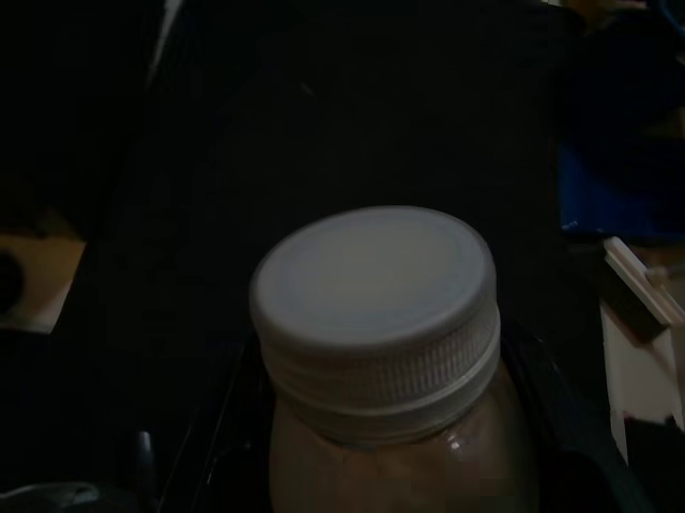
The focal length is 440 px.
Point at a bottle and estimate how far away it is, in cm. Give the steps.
Location: (398, 417)
Edges: (271, 379), (499, 355)
Span in pixels = sqrt((499 - 271)**2 + (379 - 355)**2) = 229 px
Real span ~ 3.4 cm
Distance from the camera = focal length * real span / span in pixels = 440 * 3.4 / 229 = 6.5 cm
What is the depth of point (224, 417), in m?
0.067
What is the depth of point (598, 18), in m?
0.858
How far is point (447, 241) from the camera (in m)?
0.071
